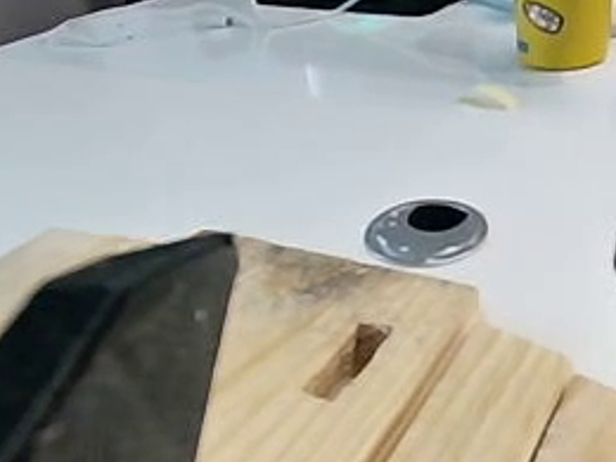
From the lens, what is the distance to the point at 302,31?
2.291 feet

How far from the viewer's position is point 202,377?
0.093 metres

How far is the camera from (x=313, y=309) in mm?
259

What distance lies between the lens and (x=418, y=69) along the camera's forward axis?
55.9 cm

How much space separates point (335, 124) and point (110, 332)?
42.2 cm

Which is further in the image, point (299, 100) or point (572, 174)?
point (299, 100)

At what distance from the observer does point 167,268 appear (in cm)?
8.5

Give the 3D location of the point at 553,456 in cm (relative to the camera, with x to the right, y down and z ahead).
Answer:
(6.5, 6.0, 18.5)

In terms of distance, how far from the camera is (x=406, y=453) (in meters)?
0.194

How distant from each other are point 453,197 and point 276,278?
0.132m

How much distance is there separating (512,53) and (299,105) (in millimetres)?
182

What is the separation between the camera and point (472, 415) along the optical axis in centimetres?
20.2

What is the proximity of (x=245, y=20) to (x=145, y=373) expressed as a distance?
734 millimetres

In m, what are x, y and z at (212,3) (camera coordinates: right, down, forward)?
(-0.109, -0.265, 0.859)

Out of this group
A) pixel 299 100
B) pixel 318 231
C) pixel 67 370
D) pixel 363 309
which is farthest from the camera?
pixel 299 100

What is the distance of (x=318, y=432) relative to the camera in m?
0.205

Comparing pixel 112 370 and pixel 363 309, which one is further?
pixel 363 309

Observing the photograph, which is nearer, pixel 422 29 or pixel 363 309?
pixel 363 309

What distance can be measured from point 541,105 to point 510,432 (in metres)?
0.319

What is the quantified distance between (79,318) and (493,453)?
5.75 inches

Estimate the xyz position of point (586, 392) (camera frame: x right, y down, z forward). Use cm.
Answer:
(8.2, 4.7, 20.3)

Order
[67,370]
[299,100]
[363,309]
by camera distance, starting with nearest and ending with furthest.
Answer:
[67,370] < [363,309] < [299,100]

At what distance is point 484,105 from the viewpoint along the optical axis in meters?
0.476
